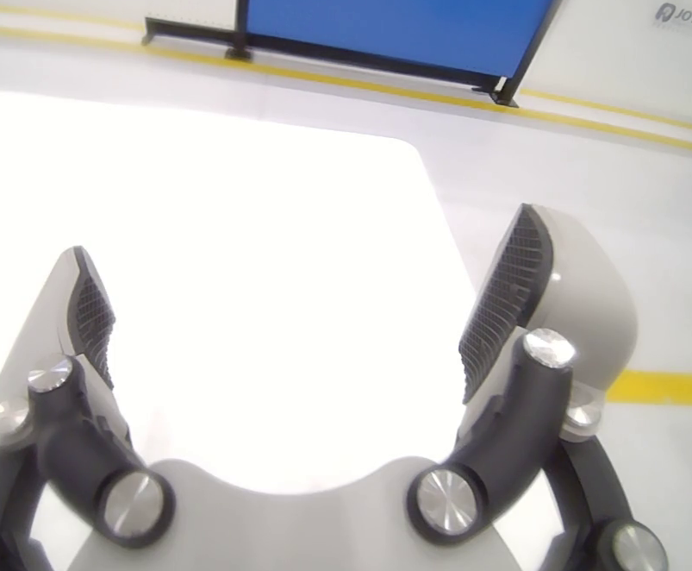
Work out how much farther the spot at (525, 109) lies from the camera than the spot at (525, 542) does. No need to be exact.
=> 6ft
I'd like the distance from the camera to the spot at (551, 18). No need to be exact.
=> 6ft
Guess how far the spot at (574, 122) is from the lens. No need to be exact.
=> 7ft
